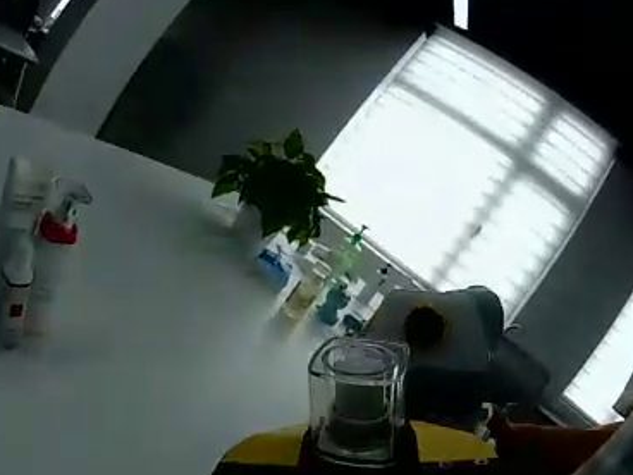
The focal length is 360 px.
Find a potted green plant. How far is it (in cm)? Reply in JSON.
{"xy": [276, 178], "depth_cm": 103.6}
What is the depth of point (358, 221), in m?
2.50
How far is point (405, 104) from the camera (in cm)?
246.0
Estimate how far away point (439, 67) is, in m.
2.41
